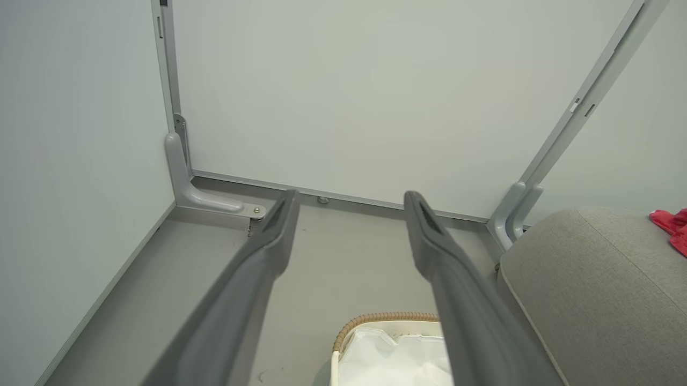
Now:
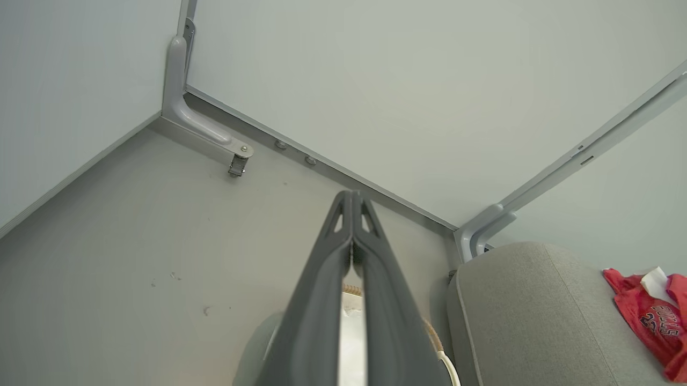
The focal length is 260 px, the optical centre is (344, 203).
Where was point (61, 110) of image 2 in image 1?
[90, 230]
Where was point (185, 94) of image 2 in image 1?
[193, 179]
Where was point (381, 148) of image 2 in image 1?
[381, 167]
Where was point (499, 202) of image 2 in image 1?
[519, 180]
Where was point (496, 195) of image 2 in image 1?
[513, 174]
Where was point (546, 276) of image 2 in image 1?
[588, 241]
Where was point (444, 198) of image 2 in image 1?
[460, 194]
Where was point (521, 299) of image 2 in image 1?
[572, 273]
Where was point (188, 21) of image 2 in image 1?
[176, 116]
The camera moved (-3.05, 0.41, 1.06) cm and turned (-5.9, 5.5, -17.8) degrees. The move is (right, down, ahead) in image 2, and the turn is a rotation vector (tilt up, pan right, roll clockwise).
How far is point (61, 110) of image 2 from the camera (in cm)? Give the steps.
Match in image 1: (90, 230)
Lens distortion: too large to triangulate
Depth by eye ~ 32.1 cm
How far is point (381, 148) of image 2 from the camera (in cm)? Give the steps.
Match in image 1: (381, 167)
Lens distortion: small
Corrected for the turn = (381, 167) rotated by (5.9, -5.5, 17.8) degrees = (370, 150)
Shift in x = 370 - 381 = -11 px
Pixels from centre = 370 - 344 = 26 px
Depth = (focal length * move right - pixels from centre * move ahead) / shift = (260 * (-3.05) - 26 * 1.06) / (-11) = (-793 - 27.56) / (-11) = -820.56 / (-11) = 74.6 cm
